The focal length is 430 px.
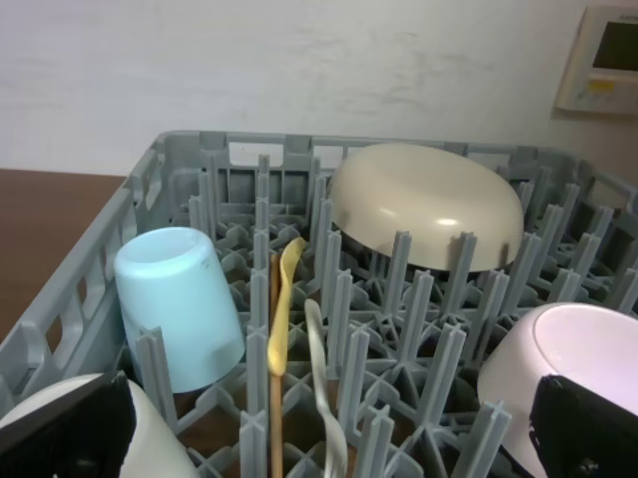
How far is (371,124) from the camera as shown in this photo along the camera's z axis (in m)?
0.584

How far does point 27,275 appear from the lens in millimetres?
398

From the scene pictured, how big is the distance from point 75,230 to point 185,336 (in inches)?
11.76

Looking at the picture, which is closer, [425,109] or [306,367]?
[306,367]

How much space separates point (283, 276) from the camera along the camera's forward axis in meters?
0.356

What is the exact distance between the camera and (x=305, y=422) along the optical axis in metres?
0.269

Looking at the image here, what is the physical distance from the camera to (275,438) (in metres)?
0.243

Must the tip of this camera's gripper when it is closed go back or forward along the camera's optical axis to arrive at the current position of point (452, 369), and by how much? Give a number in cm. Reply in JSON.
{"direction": "forward", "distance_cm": 14.8}

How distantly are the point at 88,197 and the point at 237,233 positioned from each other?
230 mm

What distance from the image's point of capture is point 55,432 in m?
0.070

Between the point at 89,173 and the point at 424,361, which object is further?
the point at 89,173

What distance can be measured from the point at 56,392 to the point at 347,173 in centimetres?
29.6

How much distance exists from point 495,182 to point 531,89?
0.242 m

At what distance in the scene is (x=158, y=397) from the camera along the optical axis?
0.245m

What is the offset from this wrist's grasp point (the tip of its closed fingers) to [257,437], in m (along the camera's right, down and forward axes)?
(-0.031, 0.057, 0.104)

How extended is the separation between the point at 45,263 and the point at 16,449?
413 millimetres

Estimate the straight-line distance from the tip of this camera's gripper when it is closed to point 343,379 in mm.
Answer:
154

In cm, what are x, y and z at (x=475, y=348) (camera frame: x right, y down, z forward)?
(11.5, 8.1, 31.3)

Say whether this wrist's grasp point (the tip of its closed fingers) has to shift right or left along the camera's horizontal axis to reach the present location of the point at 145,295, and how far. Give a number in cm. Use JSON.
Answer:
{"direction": "left", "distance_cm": 9.7}

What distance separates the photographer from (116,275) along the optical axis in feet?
0.796

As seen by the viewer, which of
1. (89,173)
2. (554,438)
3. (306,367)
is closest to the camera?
(554,438)

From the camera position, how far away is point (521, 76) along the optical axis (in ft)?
1.814

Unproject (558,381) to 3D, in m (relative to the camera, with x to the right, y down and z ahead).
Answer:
(0.049, 0.029, 0.086)

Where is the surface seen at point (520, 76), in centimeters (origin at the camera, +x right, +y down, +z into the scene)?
(26.4, -21.3, 55.3)

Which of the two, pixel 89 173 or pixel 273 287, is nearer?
pixel 273 287

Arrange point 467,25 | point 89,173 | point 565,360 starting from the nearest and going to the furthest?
point 565,360, point 467,25, point 89,173

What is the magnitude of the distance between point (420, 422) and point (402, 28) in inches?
18.05
